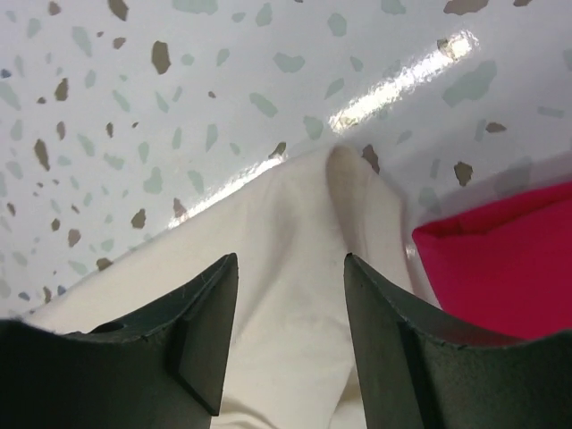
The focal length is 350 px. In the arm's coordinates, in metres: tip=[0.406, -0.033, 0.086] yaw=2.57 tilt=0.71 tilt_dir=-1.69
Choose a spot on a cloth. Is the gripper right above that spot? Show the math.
Cloth: at (497, 259)
Going straight down, the gripper lands at: (331, 223)
Gap right in the picture ≈ 0.088 m
Gap up in the picture ≈ -0.006 m
Picture right, in the arm's axes = (cos(yaw), sin(yaw)) = (cos(2.57), sin(2.57)) = (-0.841, 0.541)
Picture up, in the arm's axes = (-sin(yaw), cos(yaw)) = (-0.541, -0.841)
Move = gap right × picture right + gap up × picture up = 0.088 × (-0.841, 0.541) + (-0.006) × (-0.541, -0.841) = (-0.071, 0.053) m
Target = tip + move = (0.406, -0.033) + (-0.071, 0.053) = (0.335, 0.020) m
Length of the move = √((-0.071)² + 0.053²) = 0.089 m
Lined up (within 0.02 m)? 0.089 ≥ 0.02, so no
